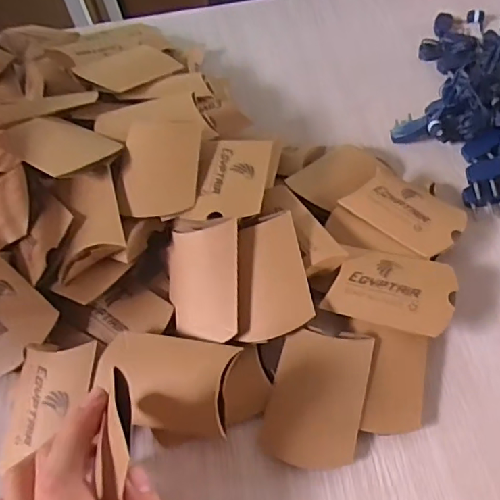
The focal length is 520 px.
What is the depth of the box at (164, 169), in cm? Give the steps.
Opposite edges: (162, 121), (162, 218)
Real span ≈ 6.9 cm
Apparent span = 218 − 121 = 97 px
Distance = focal length × real span ÷ apparent span = 520 × 6.9 ÷ 97 = 37.0 cm
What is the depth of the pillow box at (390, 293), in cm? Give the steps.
Opposite edges: (333, 282), (454, 307)
Real span ≈ 8.2 cm
Apparent span = √((454 − 333)² + (307 − 282)²) = 124 px
Distance = focal length × real span ÷ apparent span = 520 × 8.2 ÷ 124 = 34.4 cm
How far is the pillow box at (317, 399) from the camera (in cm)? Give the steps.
Opposite edges: (328, 335), (304, 469)
Real span ≈ 8.3 cm
Apparent span = √((328 − 304)² + (469 − 335)²) = 136 px
Distance = focal length × real span ÷ apparent span = 520 × 8.3 ÷ 136 = 31.7 cm
